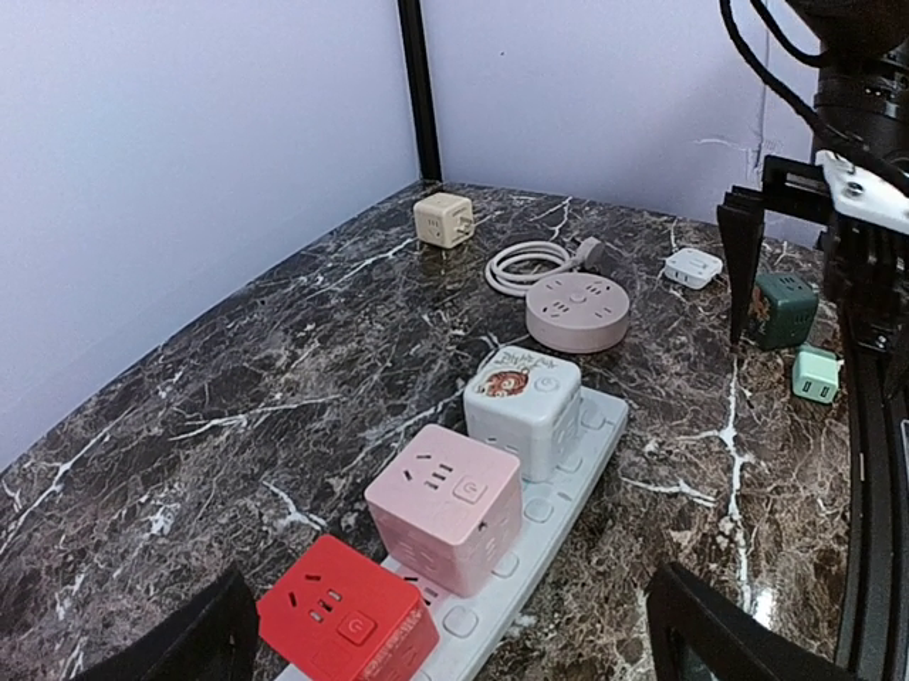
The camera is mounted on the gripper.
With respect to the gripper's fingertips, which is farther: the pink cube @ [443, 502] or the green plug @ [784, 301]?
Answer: the green plug
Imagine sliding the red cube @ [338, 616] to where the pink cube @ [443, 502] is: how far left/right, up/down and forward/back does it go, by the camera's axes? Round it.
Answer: 4 cm to the right, 4 cm up and 4 cm forward
